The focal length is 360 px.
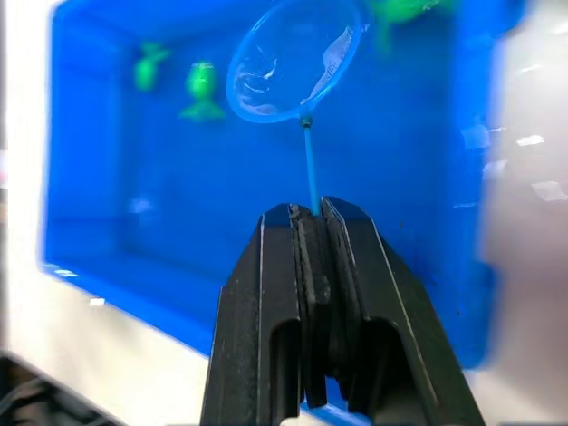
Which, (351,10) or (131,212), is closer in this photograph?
(351,10)

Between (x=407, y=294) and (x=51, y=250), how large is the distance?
0.927 feet

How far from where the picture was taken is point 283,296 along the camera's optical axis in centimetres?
6.1

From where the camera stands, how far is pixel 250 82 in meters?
0.172

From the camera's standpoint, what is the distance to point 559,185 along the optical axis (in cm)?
13.3

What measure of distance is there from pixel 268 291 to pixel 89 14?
0.922 feet

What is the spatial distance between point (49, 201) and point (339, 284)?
0.894 ft

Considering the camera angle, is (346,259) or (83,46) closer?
(346,259)

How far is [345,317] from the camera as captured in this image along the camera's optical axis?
0.062 meters

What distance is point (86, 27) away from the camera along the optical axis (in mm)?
264

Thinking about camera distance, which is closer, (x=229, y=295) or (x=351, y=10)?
(x=229, y=295)

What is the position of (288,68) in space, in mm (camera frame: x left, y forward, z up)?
(-2, 166, 68)

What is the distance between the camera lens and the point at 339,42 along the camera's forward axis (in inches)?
6.02

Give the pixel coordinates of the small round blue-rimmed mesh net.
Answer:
(293, 58)

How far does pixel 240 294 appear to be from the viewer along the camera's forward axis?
0.209 feet

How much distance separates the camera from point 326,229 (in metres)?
0.080

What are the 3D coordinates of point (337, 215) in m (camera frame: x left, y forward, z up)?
(-0.012, 0.078, 0.000)
